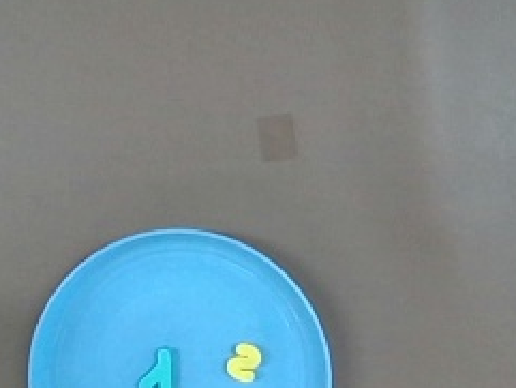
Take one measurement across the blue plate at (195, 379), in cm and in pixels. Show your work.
Actual size ≈ 19.8 cm
Endpoints: (28, 379), (330, 379)
Size in pixels = 330 - 28 = 302 px
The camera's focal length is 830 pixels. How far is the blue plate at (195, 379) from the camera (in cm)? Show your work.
Distance from the camera = focal length × actual size / size in pixels = 830 × 19.8 / 302 = 54.4 cm
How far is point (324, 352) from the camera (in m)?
0.53
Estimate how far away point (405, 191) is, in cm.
54.7
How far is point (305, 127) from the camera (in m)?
0.55
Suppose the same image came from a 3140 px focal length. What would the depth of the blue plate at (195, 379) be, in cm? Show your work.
Distance from the camera = focal length × actual size / size in pixels = 3140 × 19.8 / 302 = 205.9 cm
